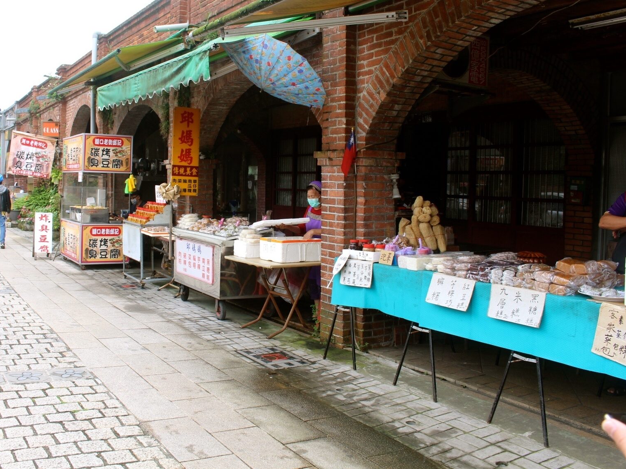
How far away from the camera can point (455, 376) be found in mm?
5681

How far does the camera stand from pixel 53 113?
779 inches

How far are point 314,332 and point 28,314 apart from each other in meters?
3.71

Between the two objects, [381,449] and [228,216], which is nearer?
[381,449]

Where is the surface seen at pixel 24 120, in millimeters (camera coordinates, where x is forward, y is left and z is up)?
(24902, 11878, 4718)

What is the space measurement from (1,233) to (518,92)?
1202 centimetres

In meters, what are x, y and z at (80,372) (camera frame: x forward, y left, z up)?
(5.49, 2.11, -1.25)

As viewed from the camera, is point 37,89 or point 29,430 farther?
point 37,89

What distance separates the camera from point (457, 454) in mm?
4122

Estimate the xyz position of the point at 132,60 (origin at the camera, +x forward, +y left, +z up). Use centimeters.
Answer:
(1064, 316, 305)

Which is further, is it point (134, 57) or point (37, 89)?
point (37, 89)

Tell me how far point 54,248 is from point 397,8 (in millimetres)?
11166

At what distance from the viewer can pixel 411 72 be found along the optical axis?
5951 millimetres

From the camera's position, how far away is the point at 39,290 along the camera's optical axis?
9501 millimetres

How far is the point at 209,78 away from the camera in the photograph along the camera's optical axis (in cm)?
658

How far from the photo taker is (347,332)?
6640mm

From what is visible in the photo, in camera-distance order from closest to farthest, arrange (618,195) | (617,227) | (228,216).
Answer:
(617,227), (618,195), (228,216)

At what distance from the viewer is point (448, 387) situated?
17.9 feet

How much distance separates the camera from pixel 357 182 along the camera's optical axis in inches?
257

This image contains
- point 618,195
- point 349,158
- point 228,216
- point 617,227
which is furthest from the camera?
point 228,216

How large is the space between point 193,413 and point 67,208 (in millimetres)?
9892

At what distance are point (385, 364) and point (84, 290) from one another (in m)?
5.60

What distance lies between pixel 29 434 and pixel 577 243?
23.7 feet
